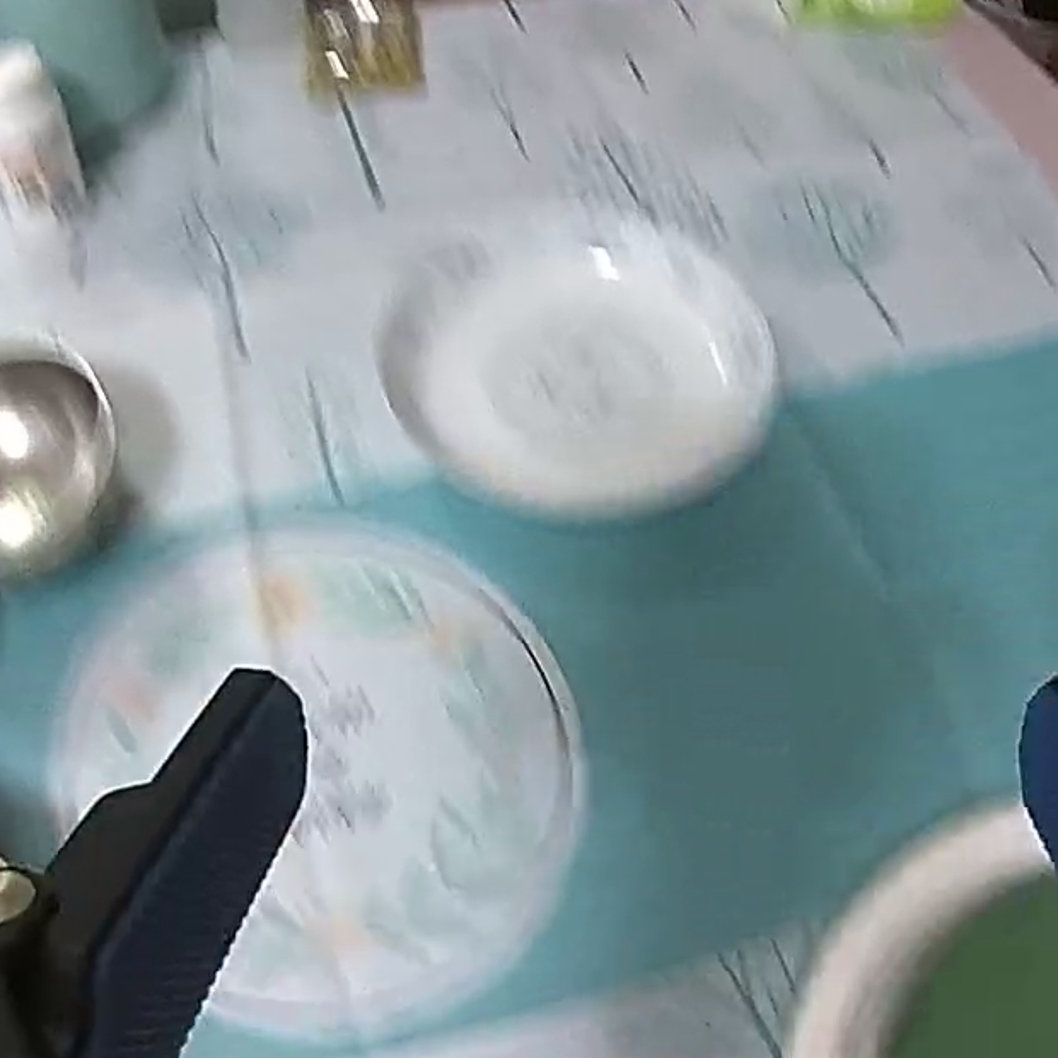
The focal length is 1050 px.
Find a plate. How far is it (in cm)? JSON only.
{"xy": [569, 371], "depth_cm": 48.7}
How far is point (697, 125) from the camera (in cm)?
62.1
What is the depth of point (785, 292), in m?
0.542
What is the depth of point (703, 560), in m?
0.436
